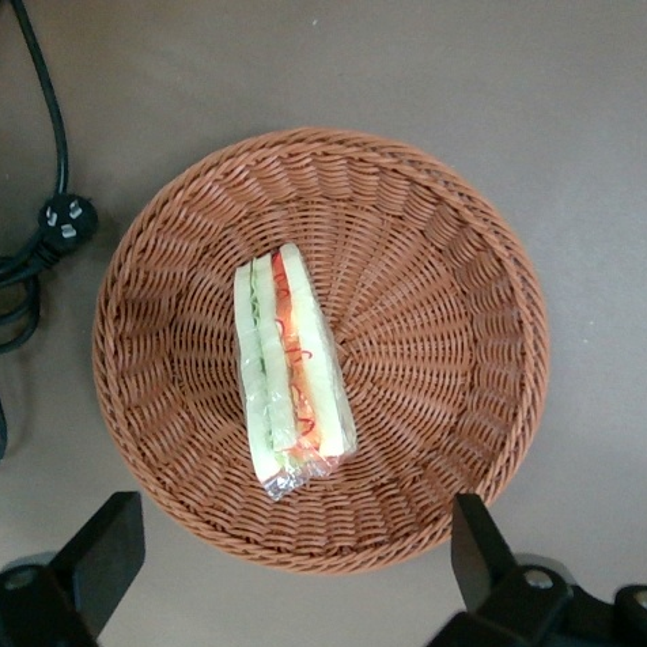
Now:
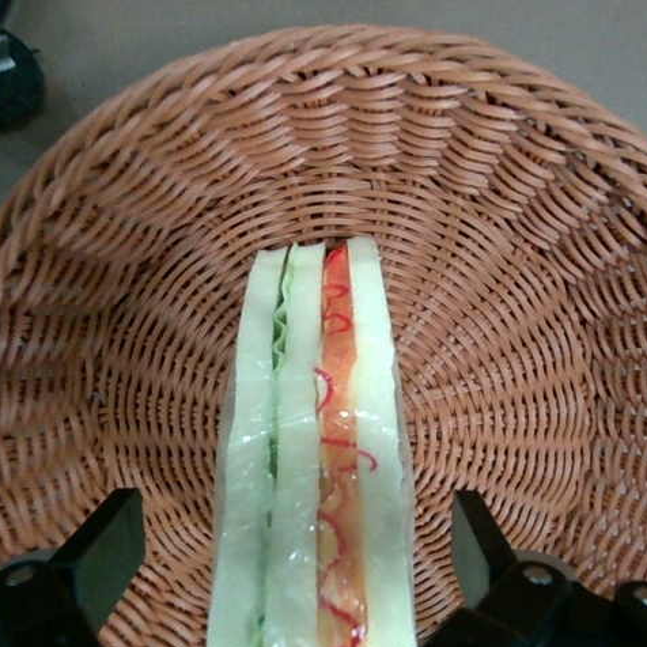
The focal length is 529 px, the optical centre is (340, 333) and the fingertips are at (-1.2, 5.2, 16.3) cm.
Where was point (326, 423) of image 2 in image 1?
[285, 343]
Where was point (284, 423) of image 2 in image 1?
[265, 347]
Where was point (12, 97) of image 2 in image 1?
[86, 228]
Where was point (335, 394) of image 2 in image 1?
[286, 328]
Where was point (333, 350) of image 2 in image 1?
[281, 307]
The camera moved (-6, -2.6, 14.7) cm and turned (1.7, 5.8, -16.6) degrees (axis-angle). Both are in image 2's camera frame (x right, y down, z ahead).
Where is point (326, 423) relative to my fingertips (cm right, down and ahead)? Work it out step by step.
Match in image 1: (285, 343)
Lens distortion: small
Corrected for the turn = (285, 343) rotated by (-1.7, -5.8, 16.6) degrees = (228, 335)
Disparity in x = 228 - 326 = -98 px
Pixels from centre = 228 - 340 = -112 px
Depth = (focal length * move right - pixels from centre * move ahead) / disparity = (529 * (-6) - (-112) * 14.7) / (-98) = (-3174 - (-1646.4)) / (-98) = -1527.6 / (-98) = 15.6 cm
Right of the camera = (x - centre x) * depth / focal length = (326 - 340) * 15.6 / 529 = -0.4 cm
Down from the camera = (y - centre y) * depth / focal length = (423 - 333) * 15.6 / 529 = 2.7 cm
From the fingertips = (right, down, depth) - fingertips = (-0.4, 2.7, 15.6) - (-1.2, 5.2, 16.3) = (0.8, -2.5, -0.7) cm
Between the fingers? no
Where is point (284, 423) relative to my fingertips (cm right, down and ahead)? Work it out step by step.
Match in image 1: (265, 347)
Lens distortion: small
Corrected for the turn = (265, 347) rotated by (-1.7, -5.8, 16.6) degrees = (207, 333)
Disparity in y = 333 - 423 = -90 px
Pixels from centre = 333 - 333 = 0 px
Depth = (focal length * move down - pixels from centre * move ahead) / disparity = (529 * (-2.6) - 0 * 14.7) / (-90) = (-1375.4 - 0) / (-90) = -1375.4 / (-90) = 15.3 cm
Right of the camera = (x - centre x) * depth / focal length = (284 - 340) * 15.3 / 529 = -1.6 cm
Down from the camera = (y - centre y) * depth / focal length = (423 - 333) * 15.3 / 529 = 2.6 cm
From the fingertips = (right, down, depth) - fingertips = (-1.6, 2.6, 15.3) - (-1.2, 5.2, 16.3) = (-0.4, -2.6, -1.0) cm
Between the fingers? no
